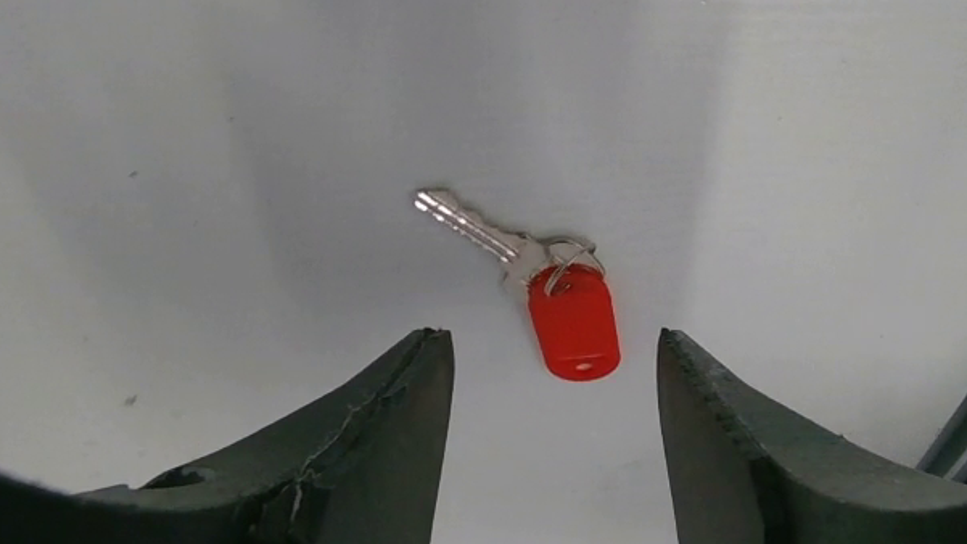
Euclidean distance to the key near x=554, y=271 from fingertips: 4 centimetres.
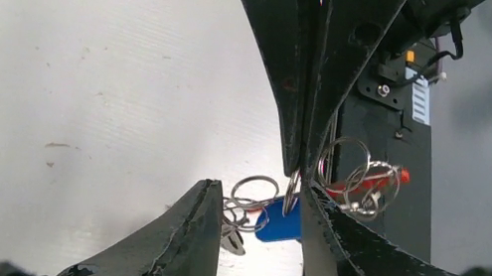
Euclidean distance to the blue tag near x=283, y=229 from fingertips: 6 centimetres.
